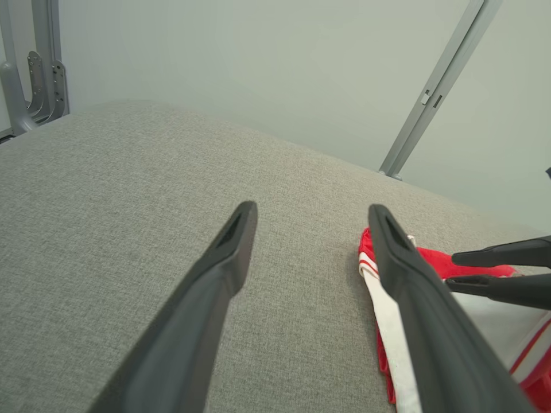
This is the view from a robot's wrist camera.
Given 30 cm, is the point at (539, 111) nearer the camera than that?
No.
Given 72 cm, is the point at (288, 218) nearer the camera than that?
Yes.
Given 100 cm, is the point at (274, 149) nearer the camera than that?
Yes.
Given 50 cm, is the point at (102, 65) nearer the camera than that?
No.
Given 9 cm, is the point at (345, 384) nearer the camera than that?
No.
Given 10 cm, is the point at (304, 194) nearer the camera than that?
No.
